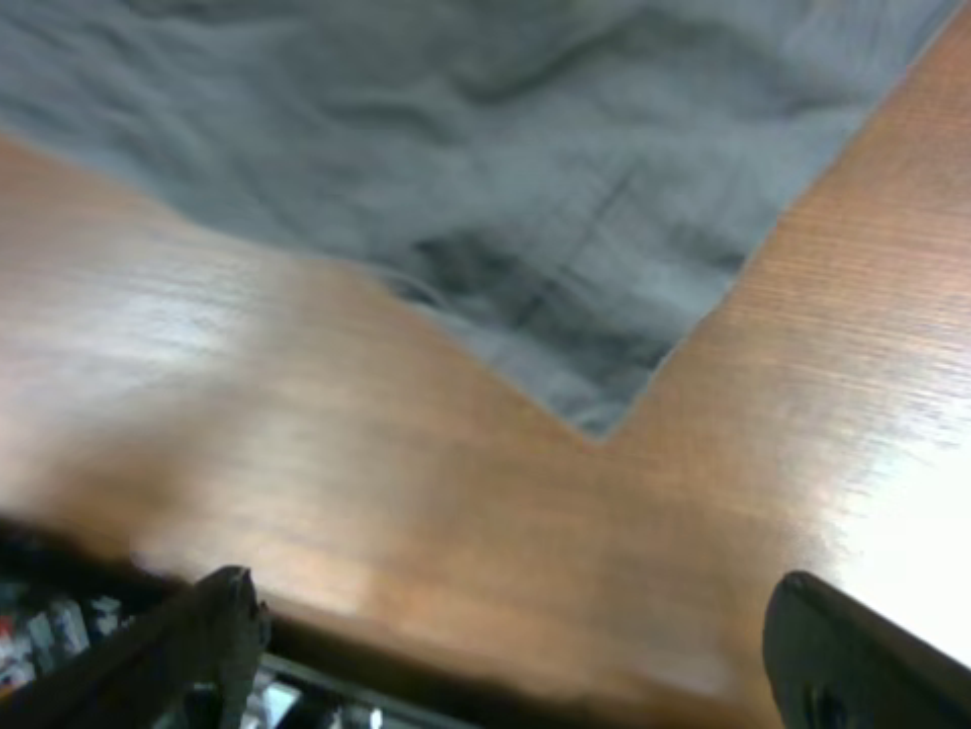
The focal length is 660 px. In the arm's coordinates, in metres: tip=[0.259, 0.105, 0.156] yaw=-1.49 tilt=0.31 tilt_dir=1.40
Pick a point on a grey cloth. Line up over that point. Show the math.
Grey cloth: at (543, 152)
Spot straight below the gripper: (646, 313)
Offset right in the picture ≈ -0.040 m
Offset up in the picture ≈ 0.055 m
Picture right, in the arm's axes = (cos(yaw), sin(yaw)) = (cos(-1.49), sin(-1.49)) = (0.081, -0.997)
Picture up, in the arm's axes = (-sin(yaw), cos(yaw)) = (0.997, 0.081)
Move = offset right × picture right + offset up × picture up = -0.040 × (0.081, -0.997) + 0.055 × (0.997, 0.081) = (0.052, 0.044) m
Target = tip + move = (0.259, 0.105) + (0.052, 0.044) = (0.311, 0.149) m
Distance to move = √(0.052² + 0.044²) = 0.068 m
Lined up to begin with (within 0.02 m)? 0.068 ≥ 0.02, so no
